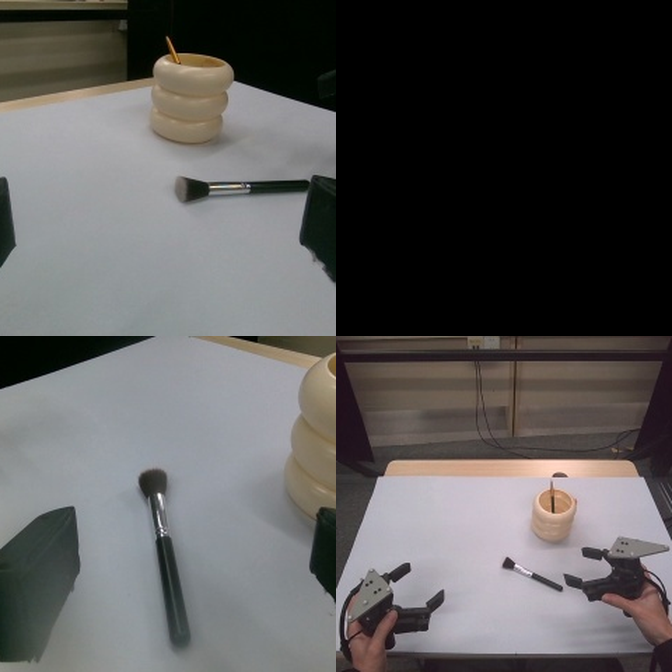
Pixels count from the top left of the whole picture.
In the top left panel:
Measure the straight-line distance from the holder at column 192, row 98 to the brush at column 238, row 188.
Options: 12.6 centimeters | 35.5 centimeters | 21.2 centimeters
12.6 centimeters

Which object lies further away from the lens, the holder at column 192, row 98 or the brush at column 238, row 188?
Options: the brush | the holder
the holder

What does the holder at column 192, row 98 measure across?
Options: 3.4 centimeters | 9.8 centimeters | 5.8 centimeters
9.8 centimeters

